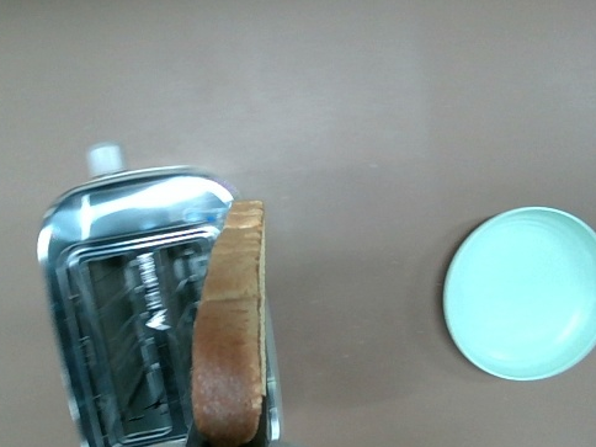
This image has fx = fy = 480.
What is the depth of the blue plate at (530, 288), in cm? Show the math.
True size ~ 19.8 cm
Edge pixels: (529, 208), (529, 379)
Apparent size = 379 - 208 = 171 px
Depth = focal length * true size / apparent size = 480 * 19.8 / 171 = 55.6 cm
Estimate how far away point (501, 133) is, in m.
0.536
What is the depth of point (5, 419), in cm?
53.0
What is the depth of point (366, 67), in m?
0.519
